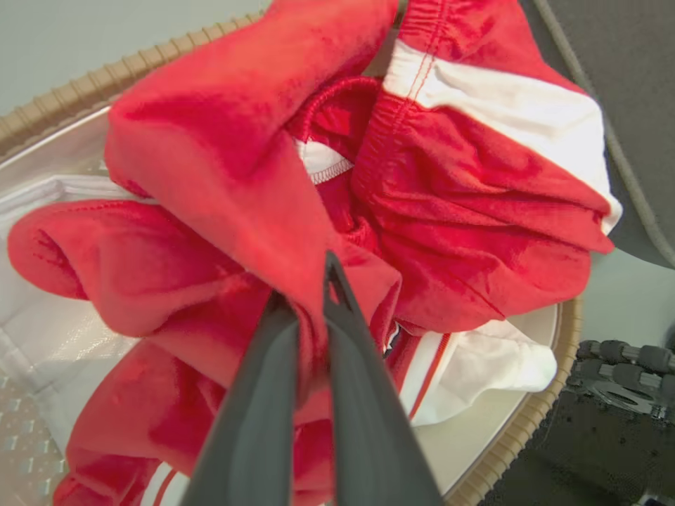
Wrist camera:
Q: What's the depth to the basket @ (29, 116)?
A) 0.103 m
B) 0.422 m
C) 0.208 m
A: A
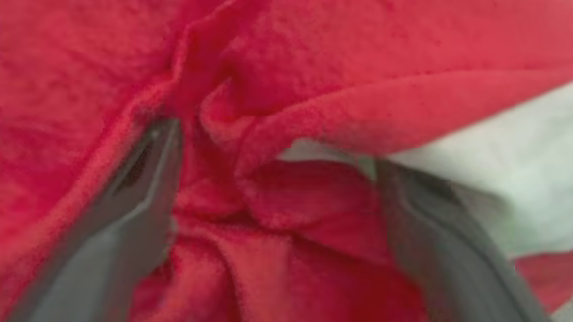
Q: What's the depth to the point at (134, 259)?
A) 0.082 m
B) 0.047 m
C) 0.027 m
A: A
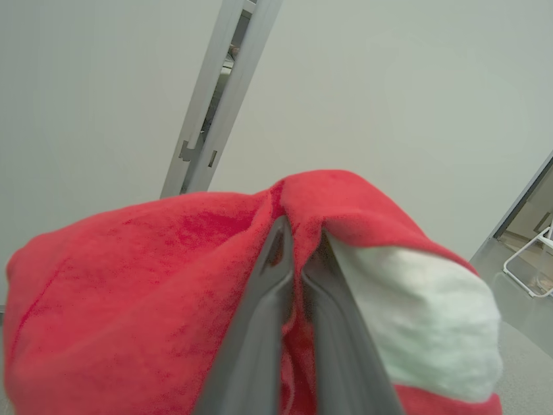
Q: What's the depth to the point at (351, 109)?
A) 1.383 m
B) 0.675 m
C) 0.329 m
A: B
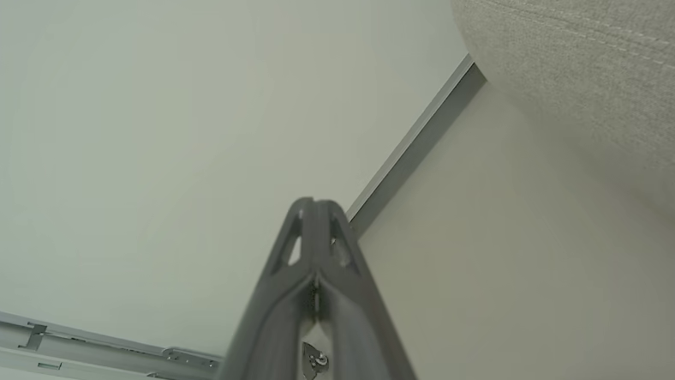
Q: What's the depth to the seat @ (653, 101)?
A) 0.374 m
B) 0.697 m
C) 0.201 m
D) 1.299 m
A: C
